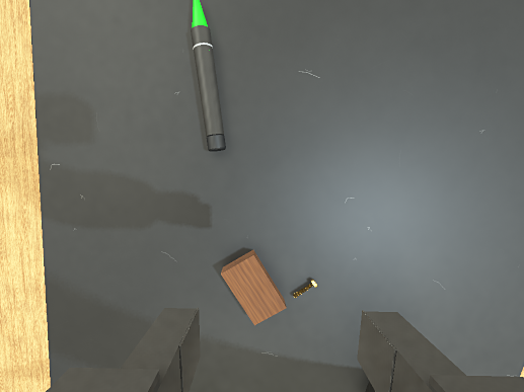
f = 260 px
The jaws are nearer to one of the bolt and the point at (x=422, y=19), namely the bolt.
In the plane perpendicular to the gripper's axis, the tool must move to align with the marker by 5.2 centimetres to the left and 14.7 centimetres up.
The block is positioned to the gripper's left.
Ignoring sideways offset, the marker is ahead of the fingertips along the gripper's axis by 15.2 centimetres.
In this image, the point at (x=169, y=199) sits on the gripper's left.
